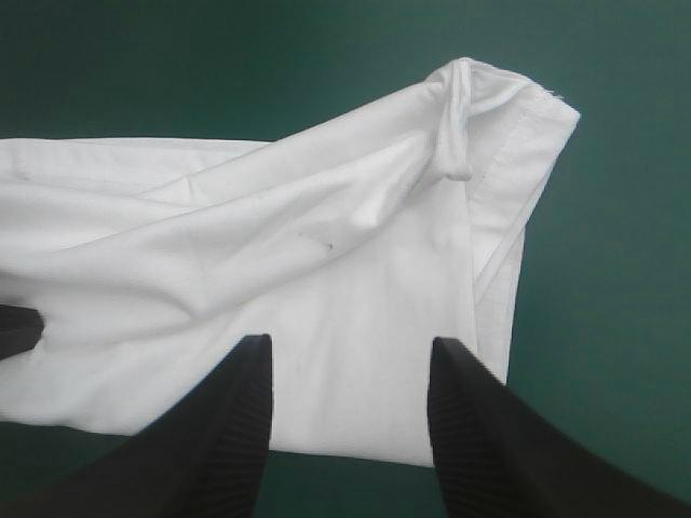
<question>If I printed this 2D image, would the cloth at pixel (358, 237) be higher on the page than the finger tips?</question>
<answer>Yep.</answer>
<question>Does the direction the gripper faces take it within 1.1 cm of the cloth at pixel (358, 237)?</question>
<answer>Nope.</answer>
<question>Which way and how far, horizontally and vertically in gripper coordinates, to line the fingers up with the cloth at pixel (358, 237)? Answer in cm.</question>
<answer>Right: 0.6 cm / down: 2.4 cm.</answer>
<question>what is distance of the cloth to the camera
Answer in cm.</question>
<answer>Roughly 27.0 cm.</answer>
